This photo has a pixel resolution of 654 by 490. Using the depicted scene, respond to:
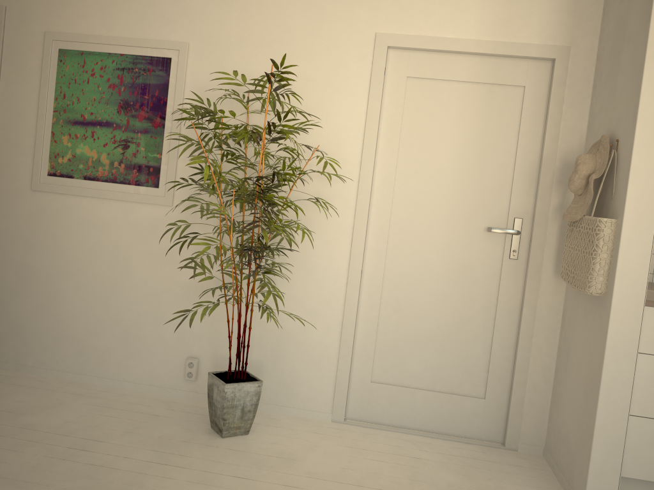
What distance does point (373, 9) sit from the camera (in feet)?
9.48

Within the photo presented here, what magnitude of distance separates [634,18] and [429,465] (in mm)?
2107

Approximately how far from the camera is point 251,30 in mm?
2975

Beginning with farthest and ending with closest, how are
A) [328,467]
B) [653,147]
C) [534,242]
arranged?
[534,242] → [328,467] → [653,147]

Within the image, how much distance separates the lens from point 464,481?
2.45m

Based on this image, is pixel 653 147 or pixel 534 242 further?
pixel 534 242

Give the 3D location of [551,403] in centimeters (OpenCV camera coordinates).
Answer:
(112, 81, 282)

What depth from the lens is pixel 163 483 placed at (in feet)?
7.05

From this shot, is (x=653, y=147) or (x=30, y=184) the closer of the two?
(x=653, y=147)

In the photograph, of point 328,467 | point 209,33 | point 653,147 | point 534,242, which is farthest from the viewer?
point 209,33

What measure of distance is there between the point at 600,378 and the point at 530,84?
4.77 ft

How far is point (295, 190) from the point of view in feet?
8.86

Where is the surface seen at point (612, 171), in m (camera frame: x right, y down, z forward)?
(1.19, -0.29, 2.36)

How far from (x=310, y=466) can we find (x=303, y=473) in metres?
0.08

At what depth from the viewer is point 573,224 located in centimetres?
256

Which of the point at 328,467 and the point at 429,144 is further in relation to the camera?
the point at 429,144

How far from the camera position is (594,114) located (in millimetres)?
2682

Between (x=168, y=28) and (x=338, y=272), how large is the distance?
62.6 inches

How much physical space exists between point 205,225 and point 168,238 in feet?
0.72

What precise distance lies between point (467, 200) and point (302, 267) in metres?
0.92

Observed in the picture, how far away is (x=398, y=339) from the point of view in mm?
2966

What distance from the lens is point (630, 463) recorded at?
2.27 metres

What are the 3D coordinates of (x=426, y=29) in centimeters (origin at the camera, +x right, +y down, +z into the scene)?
(50, -107, 286)
